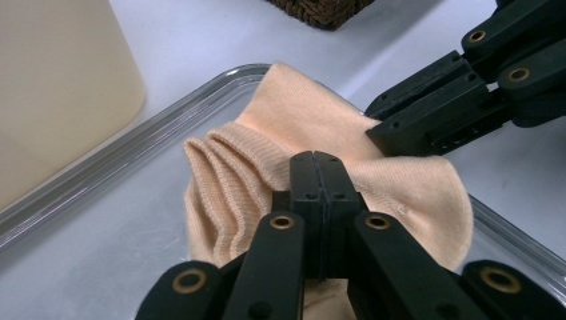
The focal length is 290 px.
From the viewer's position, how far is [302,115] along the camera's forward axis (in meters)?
0.106

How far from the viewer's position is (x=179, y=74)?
15.8 cm

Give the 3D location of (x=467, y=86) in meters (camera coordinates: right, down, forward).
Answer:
(0.059, -0.024, 0.091)

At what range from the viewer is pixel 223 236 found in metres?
0.089

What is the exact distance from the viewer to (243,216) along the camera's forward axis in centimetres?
8.8

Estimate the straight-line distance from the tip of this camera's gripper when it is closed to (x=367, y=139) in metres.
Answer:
0.027

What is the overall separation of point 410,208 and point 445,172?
1.5cm

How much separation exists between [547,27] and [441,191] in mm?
67

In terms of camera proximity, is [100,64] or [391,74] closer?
[100,64]

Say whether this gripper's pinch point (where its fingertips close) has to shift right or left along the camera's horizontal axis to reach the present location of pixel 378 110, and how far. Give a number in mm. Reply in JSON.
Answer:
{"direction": "right", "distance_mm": 25}

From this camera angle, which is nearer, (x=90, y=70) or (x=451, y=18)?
(x=90, y=70)

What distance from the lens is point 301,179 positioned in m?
0.078

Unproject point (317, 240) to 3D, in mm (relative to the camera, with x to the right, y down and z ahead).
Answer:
(8, 19, 69)

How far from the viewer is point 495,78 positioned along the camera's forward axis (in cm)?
10.6

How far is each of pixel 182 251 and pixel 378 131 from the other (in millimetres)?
86

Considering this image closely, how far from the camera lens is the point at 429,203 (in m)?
0.088

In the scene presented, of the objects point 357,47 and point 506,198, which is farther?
point 357,47

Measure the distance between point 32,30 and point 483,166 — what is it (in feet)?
0.590

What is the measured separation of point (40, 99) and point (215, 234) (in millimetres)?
76

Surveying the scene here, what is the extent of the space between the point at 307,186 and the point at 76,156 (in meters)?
0.108

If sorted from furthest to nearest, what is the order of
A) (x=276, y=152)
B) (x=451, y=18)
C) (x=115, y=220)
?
(x=451, y=18) → (x=115, y=220) → (x=276, y=152)

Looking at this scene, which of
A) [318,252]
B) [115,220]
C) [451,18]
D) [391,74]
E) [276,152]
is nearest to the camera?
[318,252]

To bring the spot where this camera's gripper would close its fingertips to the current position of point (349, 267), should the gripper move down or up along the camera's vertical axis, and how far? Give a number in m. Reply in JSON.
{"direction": "down", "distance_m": 0.018}

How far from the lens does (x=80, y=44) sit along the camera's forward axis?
98 millimetres

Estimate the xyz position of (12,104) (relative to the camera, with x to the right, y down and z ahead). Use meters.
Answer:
(-0.088, -0.018, 0.093)

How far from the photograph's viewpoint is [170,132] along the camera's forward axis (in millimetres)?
138

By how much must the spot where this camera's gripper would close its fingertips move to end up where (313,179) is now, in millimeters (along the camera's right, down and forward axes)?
(-2, -2, -35)
